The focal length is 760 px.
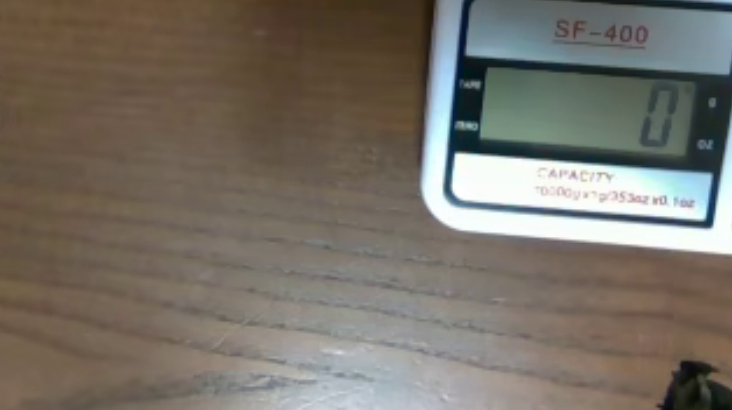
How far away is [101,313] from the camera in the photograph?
0.717 ft

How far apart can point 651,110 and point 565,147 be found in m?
0.022

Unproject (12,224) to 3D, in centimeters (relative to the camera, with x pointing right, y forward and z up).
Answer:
(-10.4, 21.5, -0.6)

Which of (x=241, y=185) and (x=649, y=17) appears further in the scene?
(x=241, y=185)

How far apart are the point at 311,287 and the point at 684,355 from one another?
0.104 meters

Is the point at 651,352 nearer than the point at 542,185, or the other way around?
the point at 542,185

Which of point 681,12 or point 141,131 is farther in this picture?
point 141,131

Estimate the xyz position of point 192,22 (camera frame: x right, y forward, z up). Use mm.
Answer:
(-49, 208, 52)

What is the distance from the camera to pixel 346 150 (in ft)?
0.695

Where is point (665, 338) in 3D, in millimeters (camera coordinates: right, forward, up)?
(82, 218, -37)

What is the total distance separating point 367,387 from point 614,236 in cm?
8.0

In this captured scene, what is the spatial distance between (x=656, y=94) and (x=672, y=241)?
1.49 inches

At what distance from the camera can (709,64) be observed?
7.40 inches

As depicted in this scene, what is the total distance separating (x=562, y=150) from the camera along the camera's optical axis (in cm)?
19.4

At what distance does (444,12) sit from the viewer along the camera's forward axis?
0.186 metres

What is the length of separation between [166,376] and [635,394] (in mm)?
133

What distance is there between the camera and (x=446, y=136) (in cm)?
19.3

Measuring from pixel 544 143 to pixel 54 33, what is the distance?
0.454 ft

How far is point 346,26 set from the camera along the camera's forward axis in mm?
207

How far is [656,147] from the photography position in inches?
7.61

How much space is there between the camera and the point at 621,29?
18.6cm
